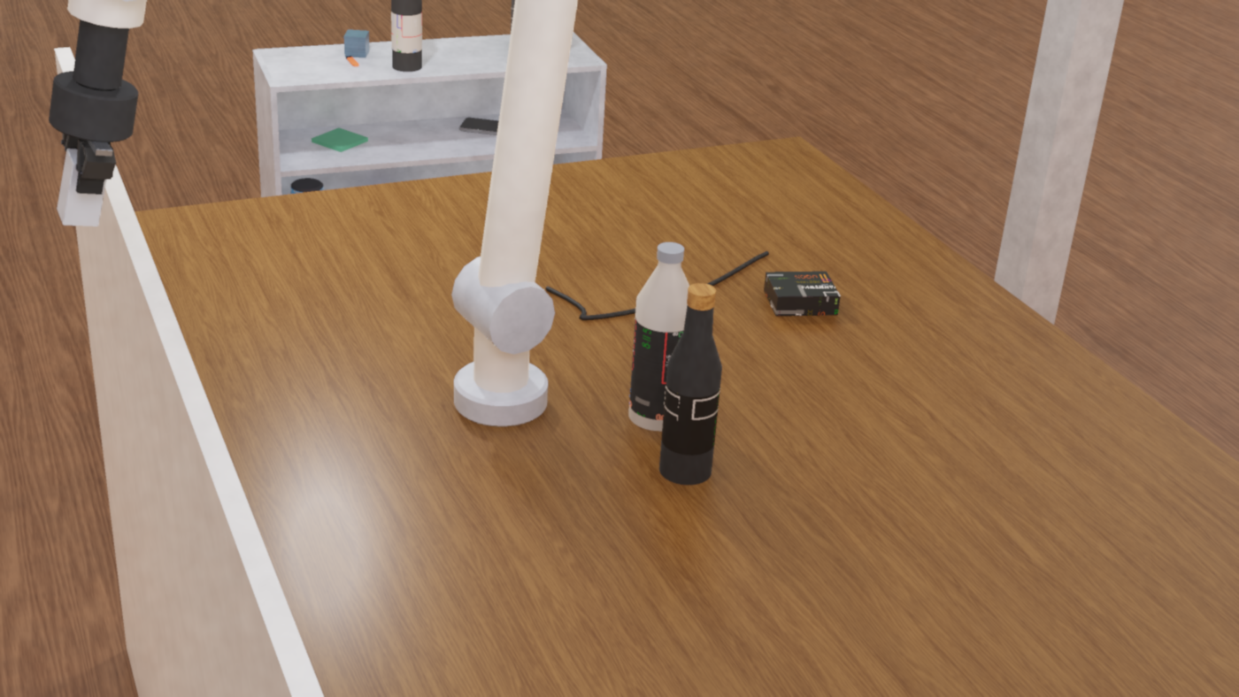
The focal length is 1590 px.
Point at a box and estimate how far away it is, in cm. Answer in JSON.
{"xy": [801, 294], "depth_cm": 214.8}
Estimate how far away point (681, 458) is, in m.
1.769
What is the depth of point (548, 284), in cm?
219.8
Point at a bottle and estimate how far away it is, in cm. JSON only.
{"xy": [657, 335], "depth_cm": 182.0}
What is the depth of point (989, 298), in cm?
223.7
